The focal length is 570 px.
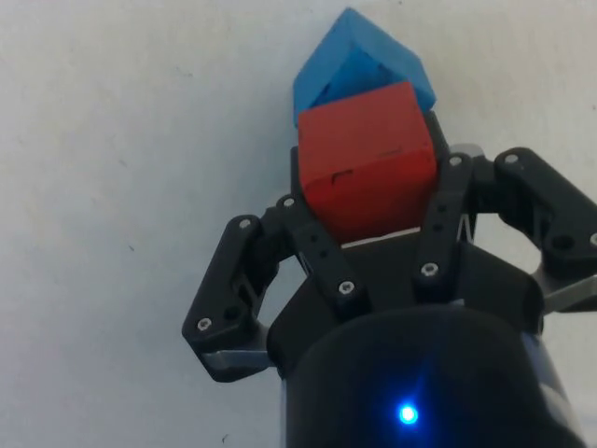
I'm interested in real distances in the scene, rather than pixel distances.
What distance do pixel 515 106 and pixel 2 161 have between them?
0.996 ft

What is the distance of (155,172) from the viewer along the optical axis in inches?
13.79

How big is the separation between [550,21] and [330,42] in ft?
0.374

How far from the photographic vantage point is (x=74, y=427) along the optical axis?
1.755ft

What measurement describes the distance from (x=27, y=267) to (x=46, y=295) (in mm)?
29

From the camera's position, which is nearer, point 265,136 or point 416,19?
point 416,19

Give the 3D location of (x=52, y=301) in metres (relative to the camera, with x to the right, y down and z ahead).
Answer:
(-0.184, 0.050, 0.424)

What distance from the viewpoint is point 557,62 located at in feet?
1.002

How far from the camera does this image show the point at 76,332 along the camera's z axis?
0.448m

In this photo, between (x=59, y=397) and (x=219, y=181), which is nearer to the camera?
(x=219, y=181)

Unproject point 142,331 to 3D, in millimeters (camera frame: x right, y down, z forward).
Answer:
(-124, 77, 447)

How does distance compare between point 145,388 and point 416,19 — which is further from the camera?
point 145,388

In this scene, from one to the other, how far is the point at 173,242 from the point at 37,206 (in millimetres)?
88

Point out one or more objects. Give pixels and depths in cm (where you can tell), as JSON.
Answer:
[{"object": "red cube", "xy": [366, 157]}, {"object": "blue cube", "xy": [359, 61], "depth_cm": 25.2}]

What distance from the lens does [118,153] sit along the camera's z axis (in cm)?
34.2

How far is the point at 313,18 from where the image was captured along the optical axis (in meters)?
0.290

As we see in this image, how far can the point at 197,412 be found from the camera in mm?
518

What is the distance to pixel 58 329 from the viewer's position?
445mm
